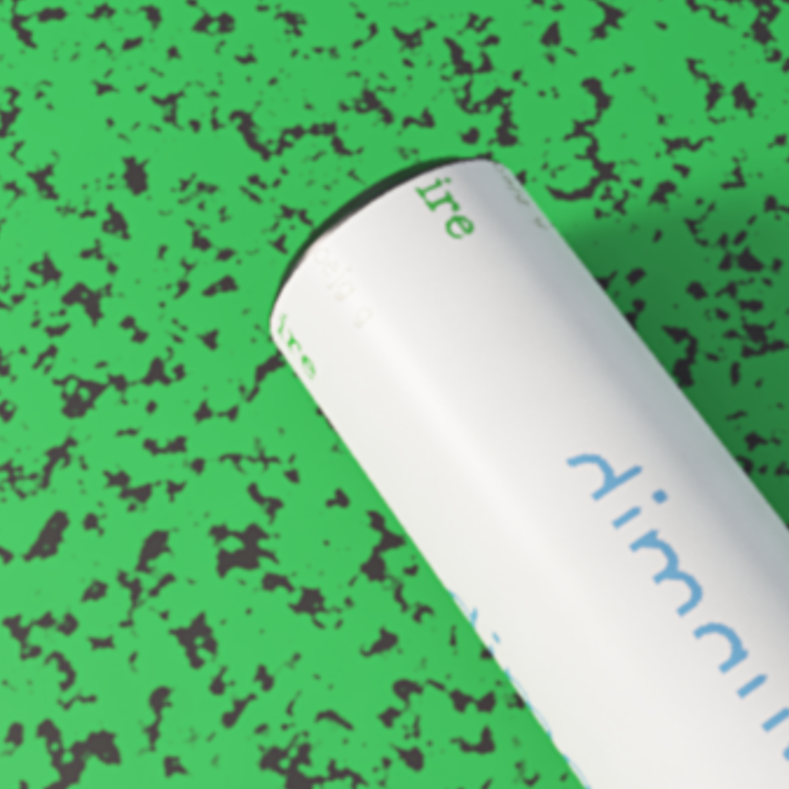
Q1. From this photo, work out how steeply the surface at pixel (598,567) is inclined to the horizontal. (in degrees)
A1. 19°

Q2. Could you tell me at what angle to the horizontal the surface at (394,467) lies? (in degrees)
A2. 65°

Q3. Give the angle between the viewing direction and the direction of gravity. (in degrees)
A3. 21°

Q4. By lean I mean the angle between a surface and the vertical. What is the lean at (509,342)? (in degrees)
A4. 86°

